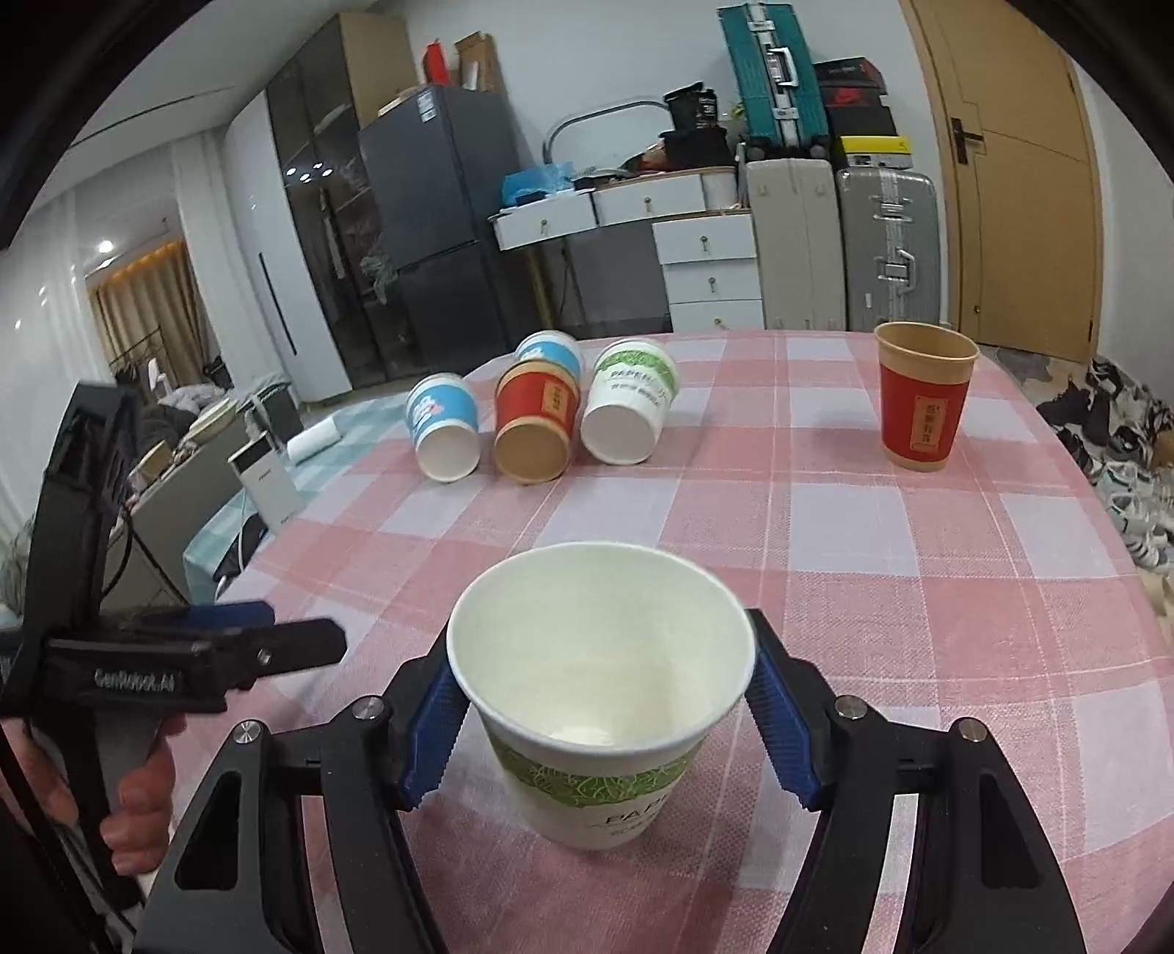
(1) will need to grip the white green-print cup located at <633, 392>, how wide is it
Options: 5.8cm | 3.4cm
Solution: 5.8cm
(2) I want to know how far the white green-print cup located at <633, 392> is from the camera.
Options: 30.5cm | 13.9cm
Solution: 30.5cm
(3) Looking at this photo, what's the depth of the red cup located at <927, 362>?
Options: 9.7cm | 20.4cm
Solution: 20.4cm
(4) Straight-line distance, the red cup located at <927, 362> to the white green-print cup located at <633, 392>?
Options: 19.6cm | 50.7cm | 31.5cm | 12.2cm
Solution: 19.6cm
